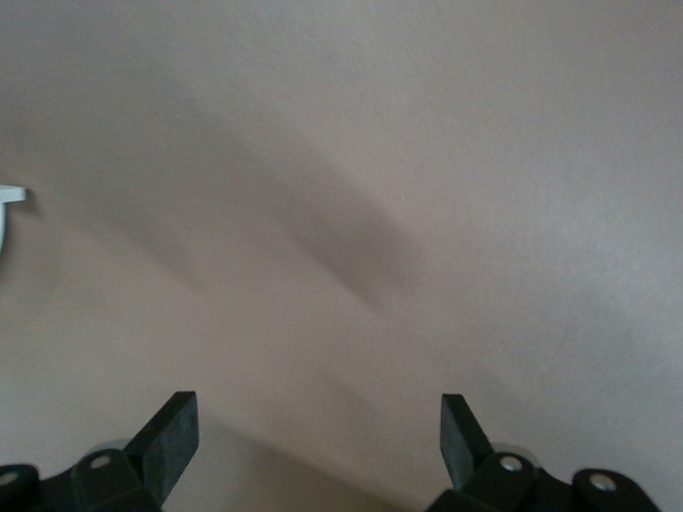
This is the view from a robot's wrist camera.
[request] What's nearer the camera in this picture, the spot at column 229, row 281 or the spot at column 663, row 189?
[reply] The spot at column 663, row 189
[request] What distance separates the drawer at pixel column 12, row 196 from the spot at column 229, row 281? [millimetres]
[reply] 131 mm
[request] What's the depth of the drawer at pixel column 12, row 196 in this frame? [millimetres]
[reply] 230 mm
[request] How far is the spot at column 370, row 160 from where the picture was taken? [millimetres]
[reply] 204 mm
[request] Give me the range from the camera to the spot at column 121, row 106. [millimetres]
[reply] 216 mm
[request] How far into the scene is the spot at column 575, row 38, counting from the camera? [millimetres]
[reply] 176 mm
